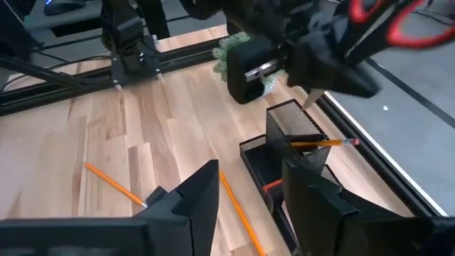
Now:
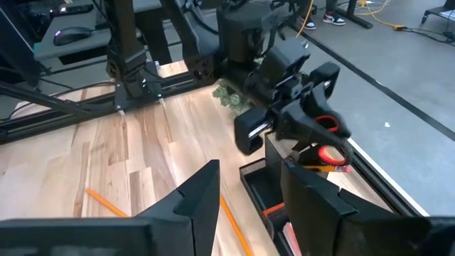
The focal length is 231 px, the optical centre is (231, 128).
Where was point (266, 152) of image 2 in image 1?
[267, 127]
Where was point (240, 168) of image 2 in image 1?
[240, 144]
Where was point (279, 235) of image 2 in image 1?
[278, 210]
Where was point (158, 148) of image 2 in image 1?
[156, 123]
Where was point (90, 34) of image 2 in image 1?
[83, 4]
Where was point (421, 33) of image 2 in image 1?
[426, 15]
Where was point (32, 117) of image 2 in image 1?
[26, 90]
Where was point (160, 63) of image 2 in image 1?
[158, 37]
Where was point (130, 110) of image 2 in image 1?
[127, 85]
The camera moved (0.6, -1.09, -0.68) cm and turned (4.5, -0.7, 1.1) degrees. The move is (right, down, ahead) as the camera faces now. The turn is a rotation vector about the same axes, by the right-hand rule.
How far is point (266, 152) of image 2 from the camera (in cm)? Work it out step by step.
In image 1: (267, 127)
Lens distortion: small
Corrected for the turn = (267, 127) rotated by (-4.5, 0.7, -1.1) degrees = (270, 144)
Shift in y = 144 − 152 = -8 px, too small to triangulate
Estimated depth ≈ 39.5 cm
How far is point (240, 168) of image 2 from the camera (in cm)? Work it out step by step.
In image 1: (240, 144)
Lens distortion: small
Corrected for the turn = (240, 144) rotated by (-4.5, 0.7, -1.1) degrees = (243, 162)
Shift in y = 162 − 168 = -6 px, too small to triangulate
Estimated depth ≈ 40.5 cm
